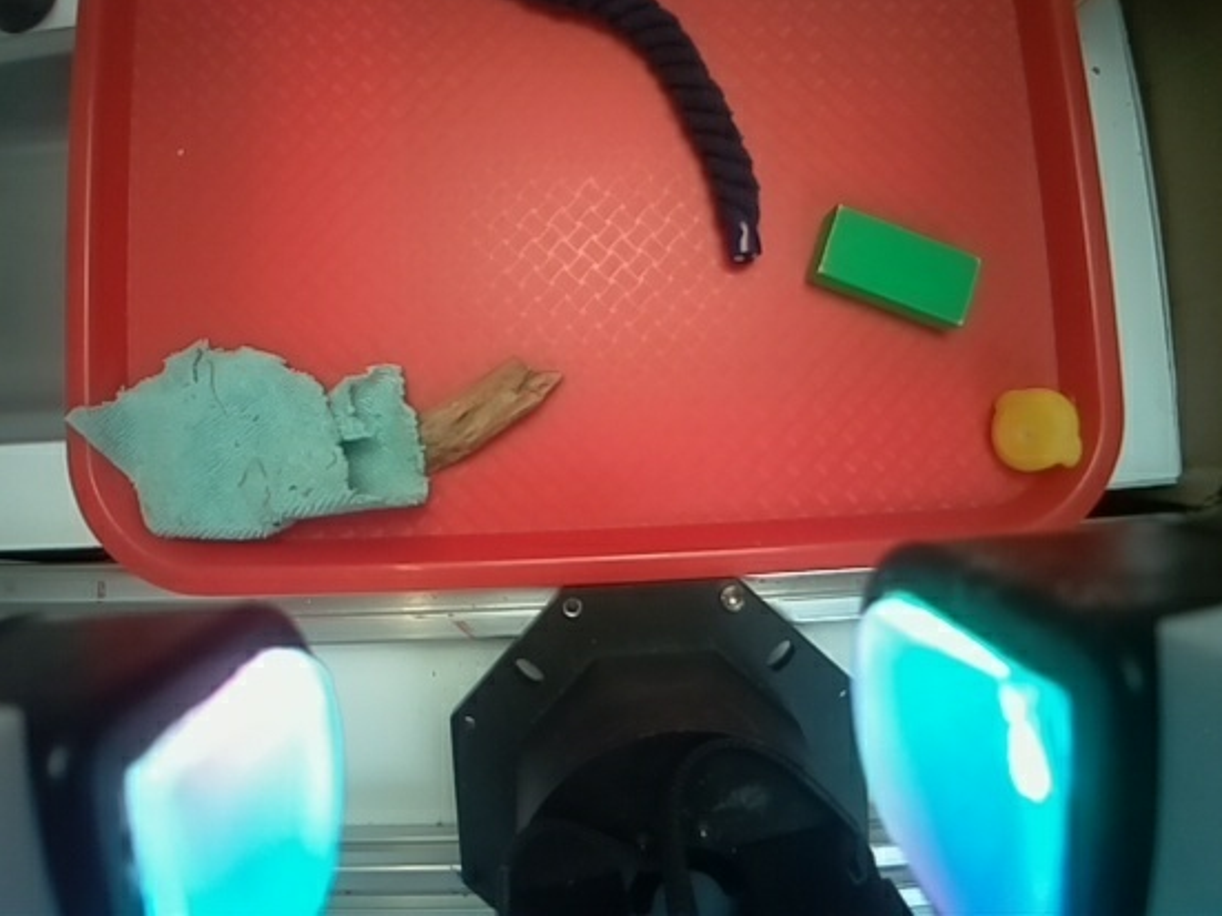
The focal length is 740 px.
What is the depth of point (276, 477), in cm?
27.7
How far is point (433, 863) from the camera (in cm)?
29.2
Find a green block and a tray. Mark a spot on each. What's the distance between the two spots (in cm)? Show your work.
Green block: at (897, 265), depth ≈ 30.0 cm
Tray: at (373, 143), depth ≈ 30.9 cm
Difference across the image ≈ 22.6 cm
Depth difference = 30.9 − 30.0 = 0.9 cm
Straight-line distance = √(difference across the image² + depth difference²) = √(22.6² + 0.9²) = 22.6 cm
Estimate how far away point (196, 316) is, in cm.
30.3
